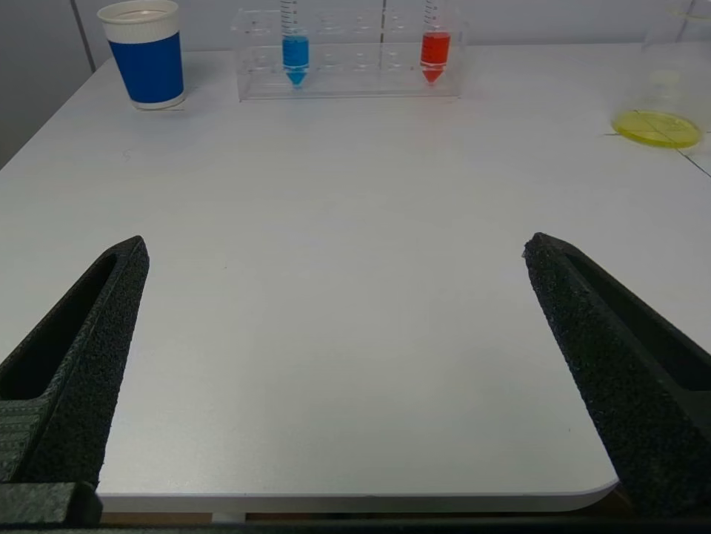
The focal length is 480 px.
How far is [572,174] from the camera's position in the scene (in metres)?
0.418

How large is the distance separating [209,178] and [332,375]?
226 mm

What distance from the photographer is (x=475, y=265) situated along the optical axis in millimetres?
329

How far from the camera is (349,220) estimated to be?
14.23 inches

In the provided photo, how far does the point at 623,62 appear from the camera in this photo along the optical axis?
62.4cm

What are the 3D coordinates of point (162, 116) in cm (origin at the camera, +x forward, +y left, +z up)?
(49.1, 20.7, 16.2)

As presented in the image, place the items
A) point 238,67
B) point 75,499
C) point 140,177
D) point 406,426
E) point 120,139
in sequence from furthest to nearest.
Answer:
point 238,67 > point 120,139 > point 140,177 > point 406,426 > point 75,499

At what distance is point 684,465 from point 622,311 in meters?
0.030

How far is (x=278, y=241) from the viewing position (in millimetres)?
341

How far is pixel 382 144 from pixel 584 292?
0.369 metres

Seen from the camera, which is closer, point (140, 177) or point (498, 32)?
point (140, 177)

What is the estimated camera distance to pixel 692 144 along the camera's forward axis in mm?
457

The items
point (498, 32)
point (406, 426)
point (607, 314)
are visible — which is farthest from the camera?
point (498, 32)

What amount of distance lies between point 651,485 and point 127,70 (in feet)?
1.730

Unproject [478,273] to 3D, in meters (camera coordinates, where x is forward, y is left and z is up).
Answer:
(0.324, -0.079, -0.004)

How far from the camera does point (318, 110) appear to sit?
0.504m

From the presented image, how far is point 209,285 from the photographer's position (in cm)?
30.4

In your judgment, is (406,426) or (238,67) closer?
(406,426)

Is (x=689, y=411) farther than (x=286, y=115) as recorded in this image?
No

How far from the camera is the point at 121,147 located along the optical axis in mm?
438

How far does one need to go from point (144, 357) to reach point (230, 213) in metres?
0.140

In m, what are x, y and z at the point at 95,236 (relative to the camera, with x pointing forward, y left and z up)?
(0.338, 0.194, 0.023)

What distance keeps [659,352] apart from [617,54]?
68.8 cm
